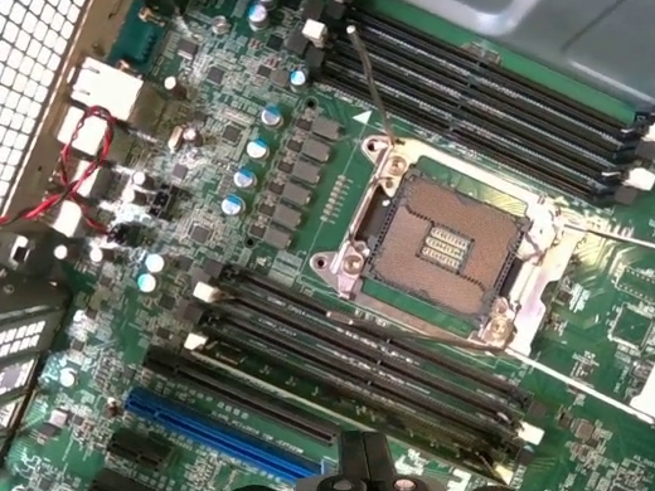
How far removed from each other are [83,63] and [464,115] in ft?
0.505

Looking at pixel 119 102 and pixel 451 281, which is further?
pixel 451 281

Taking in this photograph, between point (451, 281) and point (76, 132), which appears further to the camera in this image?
point (451, 281)

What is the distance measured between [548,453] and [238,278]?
0.159m

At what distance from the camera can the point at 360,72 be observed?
0.713 feet

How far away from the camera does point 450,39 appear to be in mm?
219

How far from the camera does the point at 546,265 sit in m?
0.211

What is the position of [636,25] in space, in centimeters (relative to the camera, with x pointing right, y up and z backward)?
(10.8, 7.7, -17.4)

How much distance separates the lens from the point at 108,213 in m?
0.219

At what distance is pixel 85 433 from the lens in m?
0.219

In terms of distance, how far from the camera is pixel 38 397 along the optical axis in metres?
0.219

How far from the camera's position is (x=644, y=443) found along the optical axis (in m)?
0.219

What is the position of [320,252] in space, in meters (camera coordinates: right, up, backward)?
(-0.003, -0.003, -0.219)

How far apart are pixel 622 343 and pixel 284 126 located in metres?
0.179

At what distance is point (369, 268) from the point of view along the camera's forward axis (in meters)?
0.215

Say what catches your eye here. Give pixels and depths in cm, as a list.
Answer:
- CPU socket (446, 238): 21.9 cm
